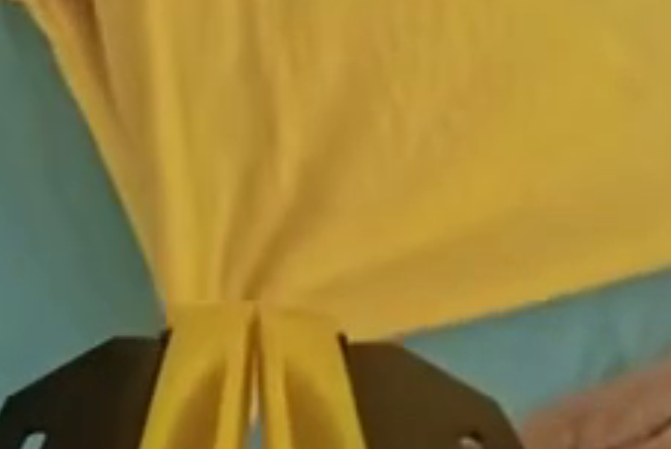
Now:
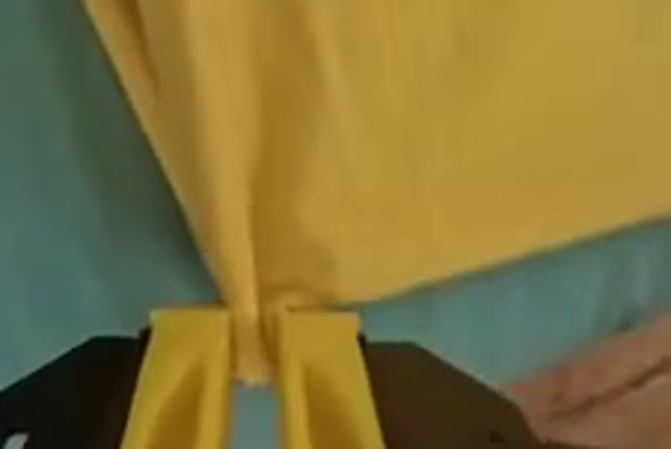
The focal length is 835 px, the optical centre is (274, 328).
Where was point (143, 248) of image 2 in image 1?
[127, 312]
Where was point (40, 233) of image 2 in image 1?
[19, 286]
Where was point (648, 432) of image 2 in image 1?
out of view
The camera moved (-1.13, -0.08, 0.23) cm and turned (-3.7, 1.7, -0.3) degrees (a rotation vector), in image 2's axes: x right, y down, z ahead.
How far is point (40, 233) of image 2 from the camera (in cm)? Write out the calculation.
In image 1: (19, 286)
Lens distortion: small
With the camera's turn undone = (19, 286) rotated by (3.7, -1.7, 0.3) degrees = (-9, 230)
Disparity in x = -9 - 40 = -49 px
Pixels from centre = -9 - 274 = -283 px
Depth = (focal length * move right - pixels from centre * move ahead) / disparity = (835 * (-1.13) - (-283) * 0.23) / (-49) = (-943.55 - (-65.09)) / (-49) = -878.46 / (-49) = 17.9 cm
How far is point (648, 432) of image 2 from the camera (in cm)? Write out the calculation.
In image 1: out of view, so can't triangulate
Depth by eye ≈ 102.5 cm
